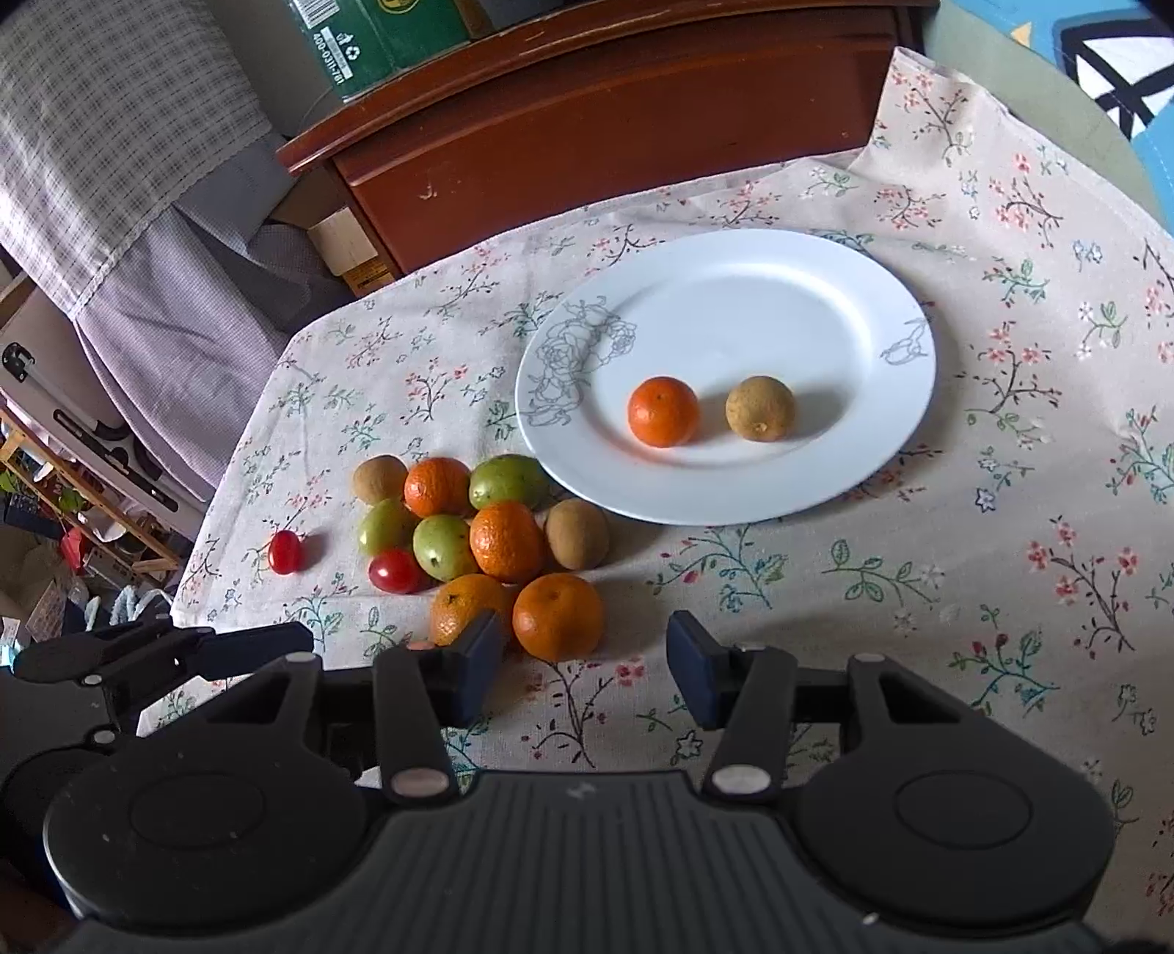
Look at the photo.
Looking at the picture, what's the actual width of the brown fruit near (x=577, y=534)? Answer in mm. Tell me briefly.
A gripper closing on the brown fruit near (x=577, y=534) needs an opening of about 24 millimetres.
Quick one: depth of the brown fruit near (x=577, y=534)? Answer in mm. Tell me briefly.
From the lens, the brown fruit near (x=577, y=534) is about 204 millimetres away.
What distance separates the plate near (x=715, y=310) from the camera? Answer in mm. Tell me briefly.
From the lens, the plate near (x=715, y=310) is about 273 millimetres away.
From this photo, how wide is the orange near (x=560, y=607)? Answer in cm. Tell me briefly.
The span of the orange near (x=560, y=607) from edge to edge is 3.2 centimetres.
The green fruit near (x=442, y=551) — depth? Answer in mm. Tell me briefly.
The camera sees the green fruit near (x=442, y=551) at a depth of 222 millimetres.
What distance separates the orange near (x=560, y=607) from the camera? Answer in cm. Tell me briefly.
From where the picture was taken, the orange near (x=560, y=607) is about 18.4 centimetres away.
